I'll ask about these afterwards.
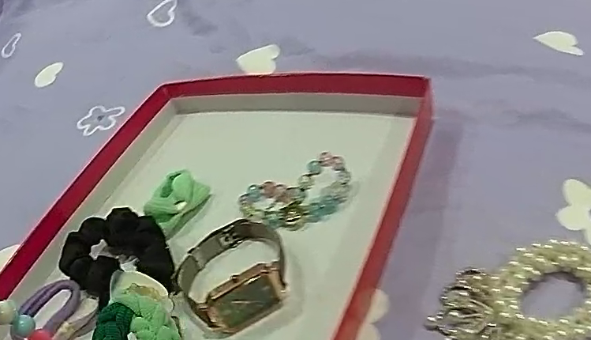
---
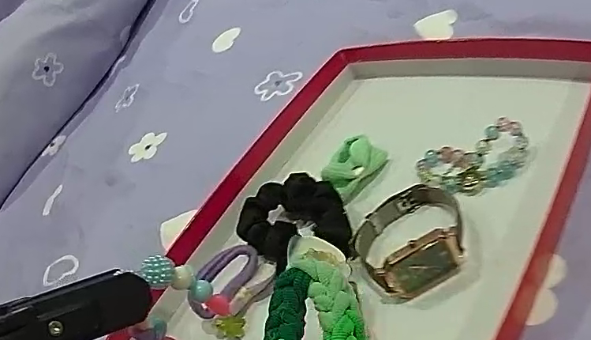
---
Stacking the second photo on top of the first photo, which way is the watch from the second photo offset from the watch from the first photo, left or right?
right
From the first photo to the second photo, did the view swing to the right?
no
